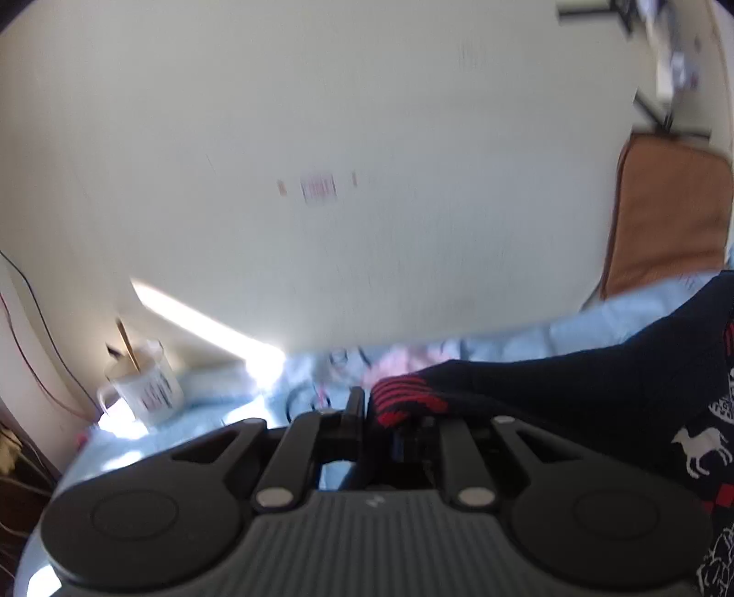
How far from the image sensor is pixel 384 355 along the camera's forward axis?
1.379 feet

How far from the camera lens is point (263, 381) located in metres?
0.402

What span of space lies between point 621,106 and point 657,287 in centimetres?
26.7

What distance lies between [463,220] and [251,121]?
256mm

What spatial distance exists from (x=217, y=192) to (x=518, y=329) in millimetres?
405

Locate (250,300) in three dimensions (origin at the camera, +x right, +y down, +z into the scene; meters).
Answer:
(-0.155, -0.020, 0.410)

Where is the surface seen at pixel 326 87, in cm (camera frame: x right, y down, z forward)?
(-4.8, -22.9, 28.6)

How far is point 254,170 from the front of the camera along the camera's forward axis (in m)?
0.327

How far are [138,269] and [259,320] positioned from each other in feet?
0.607

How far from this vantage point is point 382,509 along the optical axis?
5.6 cm

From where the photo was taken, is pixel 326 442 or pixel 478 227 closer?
pixel 326 442

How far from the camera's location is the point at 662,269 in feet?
1.259

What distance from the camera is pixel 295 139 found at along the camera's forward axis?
1.029ft

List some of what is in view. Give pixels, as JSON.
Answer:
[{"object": "stretched sock", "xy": [573, 381]}]

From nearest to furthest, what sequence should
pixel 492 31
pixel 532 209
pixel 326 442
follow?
pixel 326 442
pixel 492 31
pixel 532 209

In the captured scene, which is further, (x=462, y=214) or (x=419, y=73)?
(x=462, y=214)

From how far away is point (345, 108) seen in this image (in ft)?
0.982

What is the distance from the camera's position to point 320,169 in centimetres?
33.2
